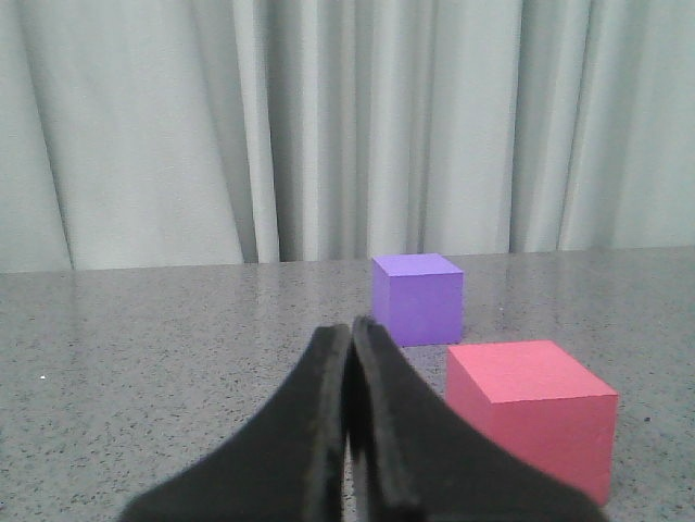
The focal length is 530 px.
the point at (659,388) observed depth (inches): 14.2
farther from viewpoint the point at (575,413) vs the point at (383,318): point at (383,318)
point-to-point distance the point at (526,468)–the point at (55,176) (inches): 26.5
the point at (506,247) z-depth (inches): 28.3
